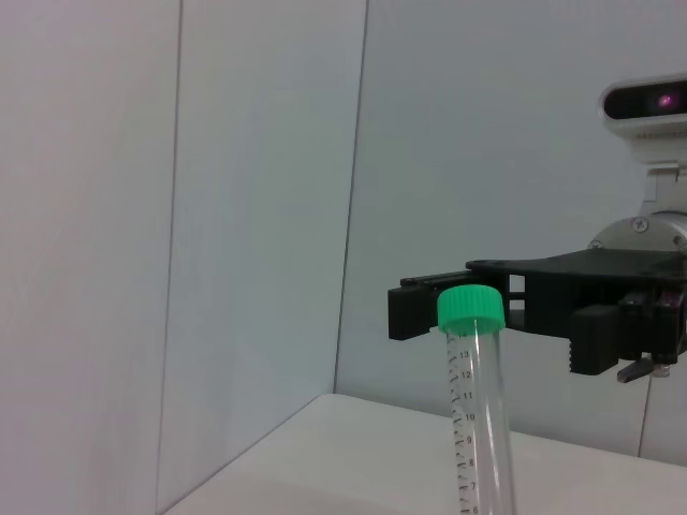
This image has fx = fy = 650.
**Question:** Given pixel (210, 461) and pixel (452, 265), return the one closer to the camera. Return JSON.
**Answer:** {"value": "pixel (210, 461)"}

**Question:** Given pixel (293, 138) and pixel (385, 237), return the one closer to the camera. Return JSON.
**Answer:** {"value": "pixel (293, 138)"}

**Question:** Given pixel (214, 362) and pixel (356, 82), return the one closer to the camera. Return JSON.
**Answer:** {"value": "pixel (214, 362)"}

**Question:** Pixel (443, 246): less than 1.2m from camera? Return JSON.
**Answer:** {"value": true}

